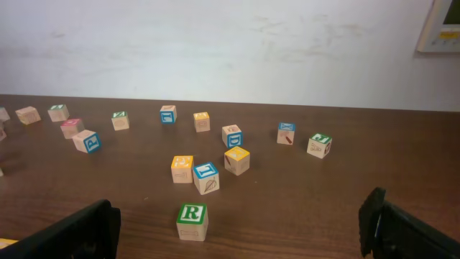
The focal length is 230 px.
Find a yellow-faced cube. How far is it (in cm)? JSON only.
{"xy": [182, 161], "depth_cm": 35.9}
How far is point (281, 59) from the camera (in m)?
0.561
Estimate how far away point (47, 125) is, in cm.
53.5
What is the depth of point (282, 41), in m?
0.541
